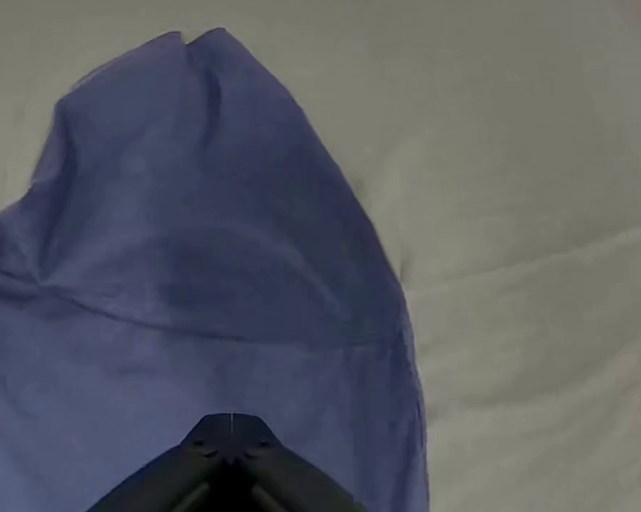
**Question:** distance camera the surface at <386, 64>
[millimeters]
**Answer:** 261 millimeters or so.

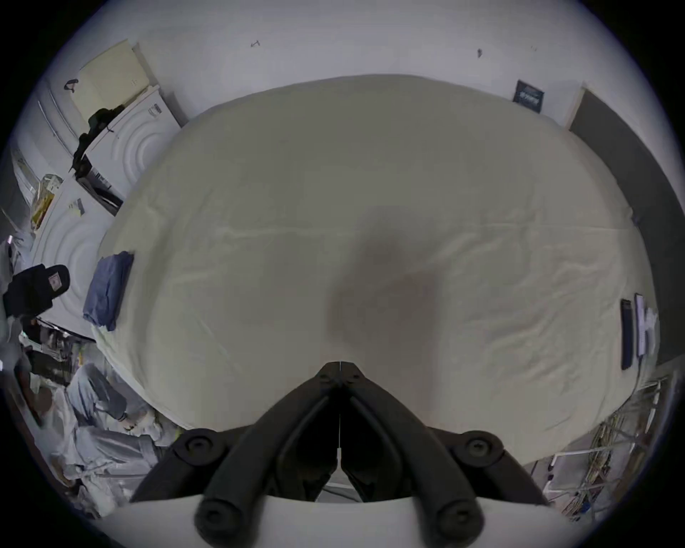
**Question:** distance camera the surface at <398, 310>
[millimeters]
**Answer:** 203 millimeters or so.

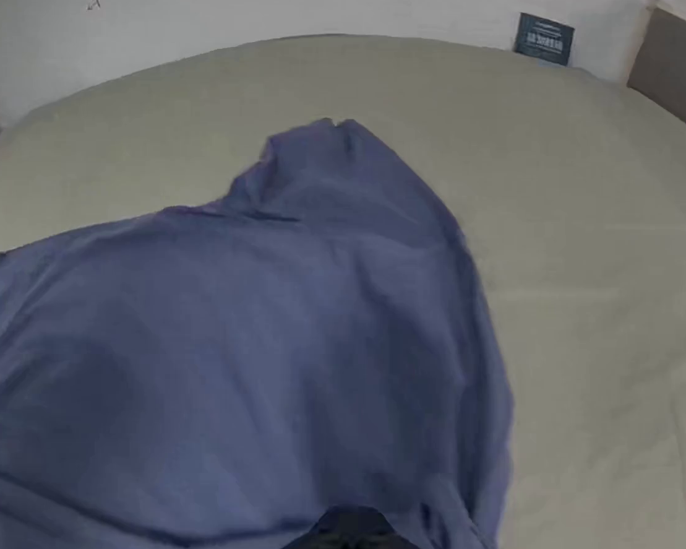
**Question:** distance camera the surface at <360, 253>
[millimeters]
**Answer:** 271 millimeters or so.

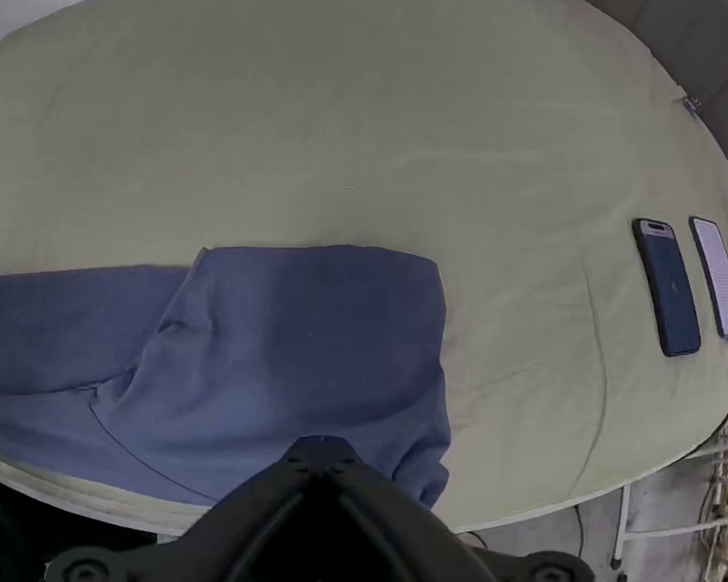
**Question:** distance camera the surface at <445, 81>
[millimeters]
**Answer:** 335 millimeters or so.

